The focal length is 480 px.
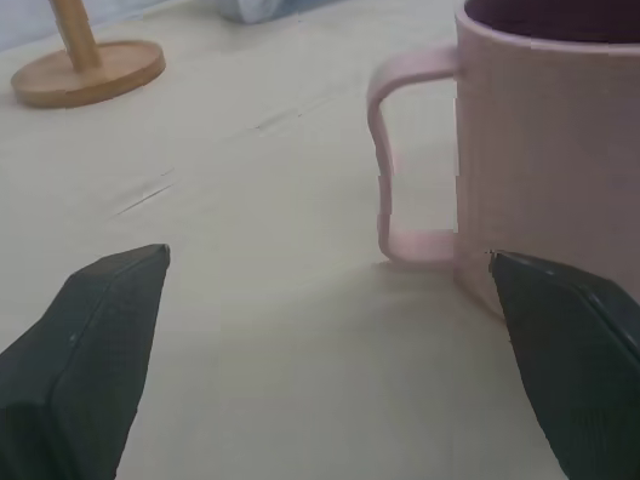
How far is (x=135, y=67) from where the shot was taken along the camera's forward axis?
0.388 metres

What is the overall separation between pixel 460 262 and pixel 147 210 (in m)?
0.162

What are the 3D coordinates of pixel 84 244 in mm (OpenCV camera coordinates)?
(-116, 2, 229)

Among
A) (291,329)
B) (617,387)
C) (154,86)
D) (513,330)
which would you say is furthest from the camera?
(154,86)

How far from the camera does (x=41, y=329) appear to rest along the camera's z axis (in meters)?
0.063

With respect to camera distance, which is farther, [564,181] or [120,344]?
[564,181]

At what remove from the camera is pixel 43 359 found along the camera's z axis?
5.9cm

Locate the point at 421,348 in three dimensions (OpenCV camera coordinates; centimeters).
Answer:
(3.4, 3.7, 16.4)

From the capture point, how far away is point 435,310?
0.174 metres

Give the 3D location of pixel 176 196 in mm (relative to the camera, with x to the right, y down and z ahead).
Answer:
(-78, -23, 254)

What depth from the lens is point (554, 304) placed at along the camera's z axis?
79 millimetres

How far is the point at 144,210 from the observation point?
0.812ft

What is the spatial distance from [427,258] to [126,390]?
0.128m

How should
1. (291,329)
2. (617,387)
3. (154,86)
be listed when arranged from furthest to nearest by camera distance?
(154,86), (291,329), (617,387)

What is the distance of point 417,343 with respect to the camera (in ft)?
0.543

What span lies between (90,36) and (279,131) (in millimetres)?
218

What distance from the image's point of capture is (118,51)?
424 millimetres

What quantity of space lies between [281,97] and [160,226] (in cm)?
15.6

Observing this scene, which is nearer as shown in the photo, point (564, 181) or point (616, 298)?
point (616, 298)

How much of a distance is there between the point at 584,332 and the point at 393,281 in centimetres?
11.4

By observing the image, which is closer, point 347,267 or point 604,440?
point 604,440

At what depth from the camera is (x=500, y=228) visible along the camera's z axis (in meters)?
0.141
